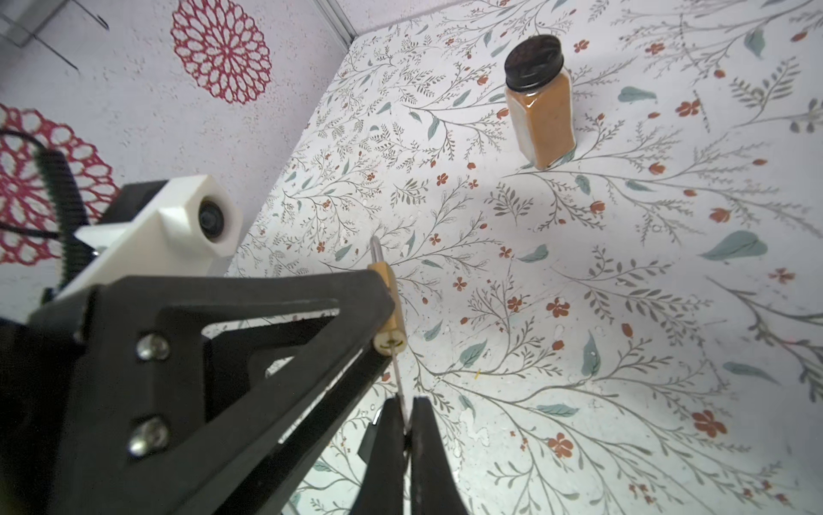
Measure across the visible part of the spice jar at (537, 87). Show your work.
True size ≈ 10.7 cm
Edge pixels: (524, 40), (557, 160)
Size in the image = √((557 - 524)² + (160 - 40)²) = 124 px
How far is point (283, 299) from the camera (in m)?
0.09
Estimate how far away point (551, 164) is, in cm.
29.8
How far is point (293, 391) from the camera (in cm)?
7.4
